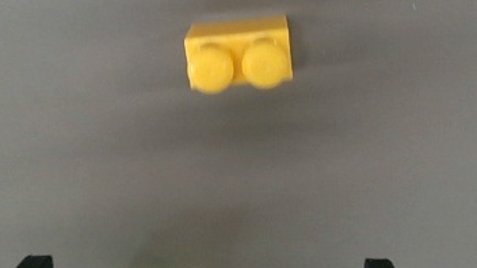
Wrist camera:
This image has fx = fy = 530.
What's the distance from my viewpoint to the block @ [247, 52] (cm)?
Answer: 30.5 cm
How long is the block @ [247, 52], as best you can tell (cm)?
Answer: 6.0 cm
